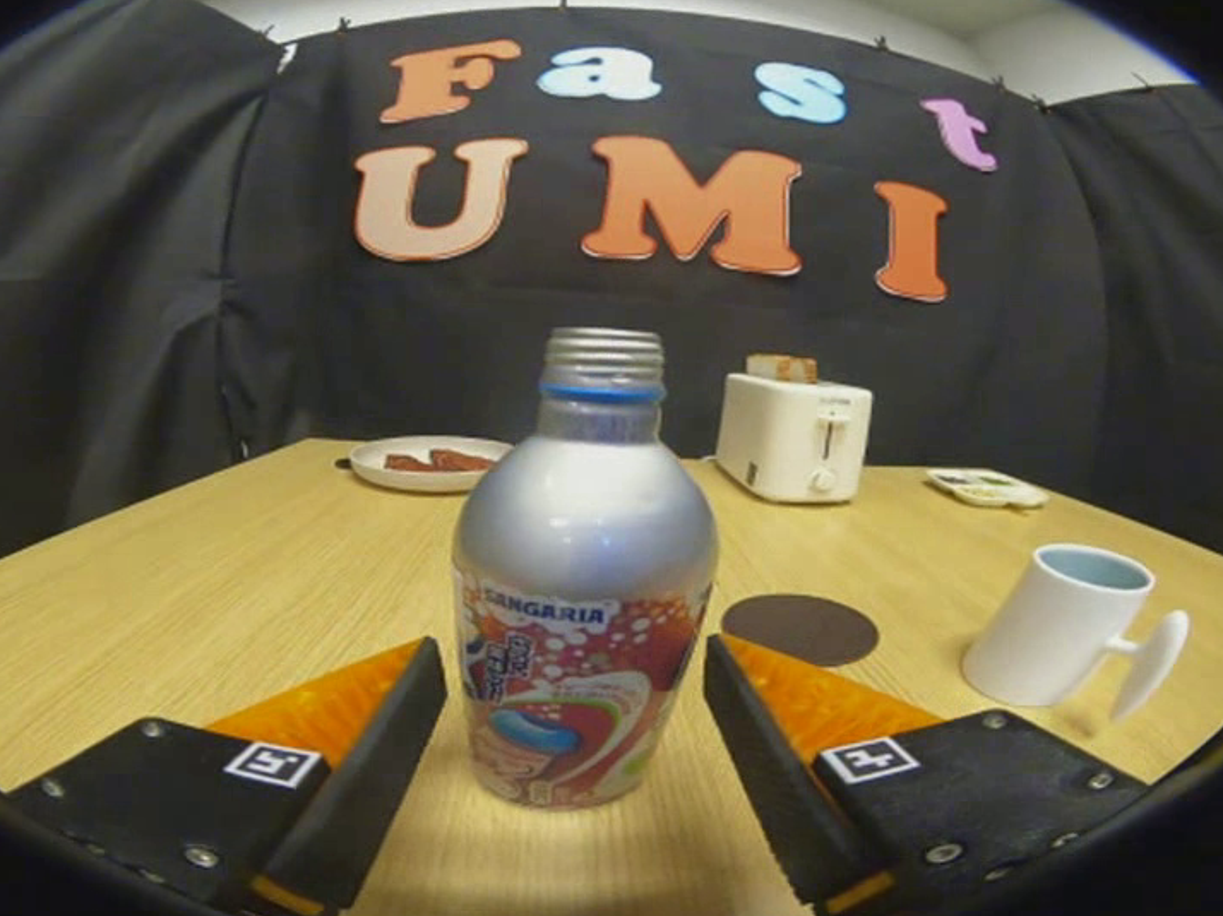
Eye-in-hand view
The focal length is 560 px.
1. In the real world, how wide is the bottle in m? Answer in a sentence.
For the bottle, the width is 0.062 m.
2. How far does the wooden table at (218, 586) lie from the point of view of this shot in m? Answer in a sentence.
Judging by eye, the wooden table is 0.287 m from the camera.
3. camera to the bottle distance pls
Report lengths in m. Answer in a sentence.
The picture puts the bottle at a depth of 0.115 m.
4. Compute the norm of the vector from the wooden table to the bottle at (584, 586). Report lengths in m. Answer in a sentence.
As the crow flies, the wooden table to the bottle is 0.277 m.
